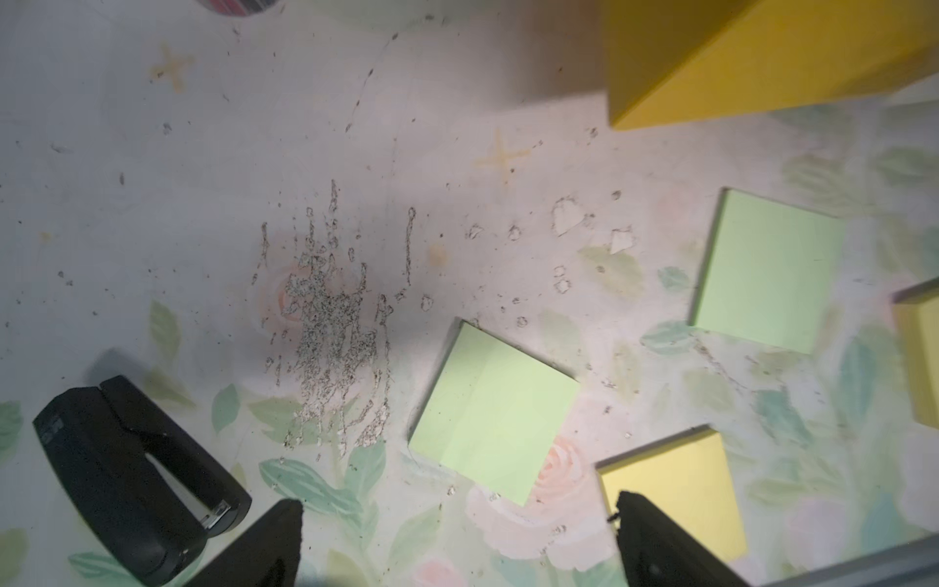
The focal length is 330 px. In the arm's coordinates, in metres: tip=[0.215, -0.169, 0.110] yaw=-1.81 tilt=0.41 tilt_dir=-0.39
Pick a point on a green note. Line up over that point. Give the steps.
Green note: pixel (495, 412)
Going straight down, the gripper lands at: (448, 393)
Error right in the picture ~ 0.027 m
Error up in the picture ~ -0.010 m
Picture right, in the arm's axes = (cos(yaw), sin(yaw)) = (cos(-1.81), sin(-1.81)) = (-0.237, -0.972)
Picture up, in the arm's axes = (-sin(yaw), cos(yaw)) = (0.972, -0.237)
Move = error right * picture right + error up * picture up = 0.027 * (-0.237, -0.972) + (-0.010) * (0.972, -0.237) = (-0.016, -0.024) m
Target = tip + move = (0.215, -0.169) + (-0.016, -0.024) = (0.199, -0.193) m
Length of the move = sqrt((-0.016)**2 + (-0.024)**2) = 0.029 m
Already lined up (within 0.02 m)? 0.029 >= 0.02, so no
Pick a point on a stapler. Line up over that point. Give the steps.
Stapler: pixel (137, 478)
Going straight down, the gripper lands at: (448, 393)
Error right in the picture ~ -0.159 m
Error up in the picture ~ -0.029 m
Picture right, in the arm's axes = (cos(yaw), sin(yaw)) = (cos(-1.81), sin(-1.81)) = (-0.237, -0.972)
Picture up, in the arm's axes = (-sin(yaw), cos(yaw)) = (0.972, -0.237)
Move = error right * picture right + error up * picture up = -0.159 * (-0.237, -0.972) + (-0.029) * (0.972, -0.237) = (0.009, 0.161) m
Target = tip + move = (0.215, -0.169) + (0.009, 0.161) = (0.224, -0.008) m
Length of the move = sqrt(0.009**2 + 0.161**2) = 0.161 m
Already lined up (within 0.02 m)? 0.161 >= 0.02, so no
